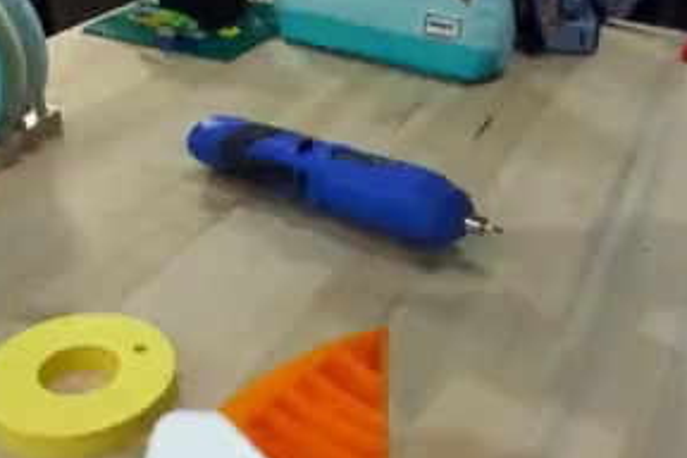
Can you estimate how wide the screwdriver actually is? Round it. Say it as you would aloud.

Five centimetres

